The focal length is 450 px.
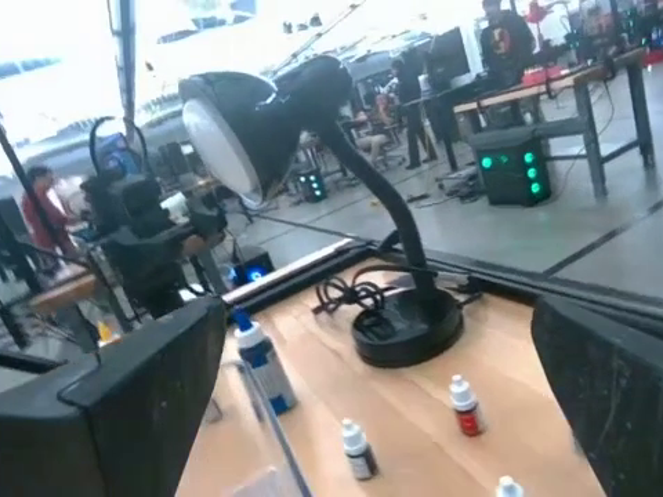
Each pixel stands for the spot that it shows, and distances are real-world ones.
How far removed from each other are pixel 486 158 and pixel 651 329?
343.5cm

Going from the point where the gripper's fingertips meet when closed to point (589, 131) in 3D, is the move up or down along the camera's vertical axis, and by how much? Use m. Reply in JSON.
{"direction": "up", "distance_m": 0.830}

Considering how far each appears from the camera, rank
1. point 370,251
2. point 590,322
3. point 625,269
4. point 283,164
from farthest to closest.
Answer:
point 625,269 > point 370,251 > point 283,164 > point 590,322

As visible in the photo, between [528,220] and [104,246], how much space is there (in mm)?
3129

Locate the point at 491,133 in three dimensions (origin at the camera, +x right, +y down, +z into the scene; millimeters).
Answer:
(1291, -931, 3560)

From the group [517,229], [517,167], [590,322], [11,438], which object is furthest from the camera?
[517,167]

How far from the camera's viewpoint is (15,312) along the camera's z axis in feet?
8.71

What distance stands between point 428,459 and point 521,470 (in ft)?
0.22

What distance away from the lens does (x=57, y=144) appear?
3617mm

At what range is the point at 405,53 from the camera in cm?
465.2

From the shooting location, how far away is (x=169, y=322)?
0.09 meters

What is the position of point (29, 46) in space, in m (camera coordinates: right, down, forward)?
(-2.463, -1.655, 3.687)

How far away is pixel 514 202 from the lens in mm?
3497

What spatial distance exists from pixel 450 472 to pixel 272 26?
4.89 metres

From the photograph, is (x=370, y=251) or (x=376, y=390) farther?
(x=370, y=251)

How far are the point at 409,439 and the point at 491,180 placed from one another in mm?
3560

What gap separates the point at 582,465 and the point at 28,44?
15.292ft

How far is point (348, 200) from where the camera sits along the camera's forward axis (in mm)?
5362

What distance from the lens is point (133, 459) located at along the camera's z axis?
7.2cm

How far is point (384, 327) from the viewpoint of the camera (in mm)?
497

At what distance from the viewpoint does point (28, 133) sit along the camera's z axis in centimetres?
385.3

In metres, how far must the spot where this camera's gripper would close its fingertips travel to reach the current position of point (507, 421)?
0.28

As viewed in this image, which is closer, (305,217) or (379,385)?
(379,385)

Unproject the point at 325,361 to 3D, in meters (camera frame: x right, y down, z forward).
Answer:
(-0.007, 0.134, 0.531)

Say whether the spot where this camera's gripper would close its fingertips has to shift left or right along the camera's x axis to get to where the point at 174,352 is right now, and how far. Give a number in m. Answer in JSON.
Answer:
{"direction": "left", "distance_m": 0.043}

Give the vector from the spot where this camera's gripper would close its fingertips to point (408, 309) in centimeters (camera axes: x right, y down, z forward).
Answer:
(7.6, 5.3, 41.0)
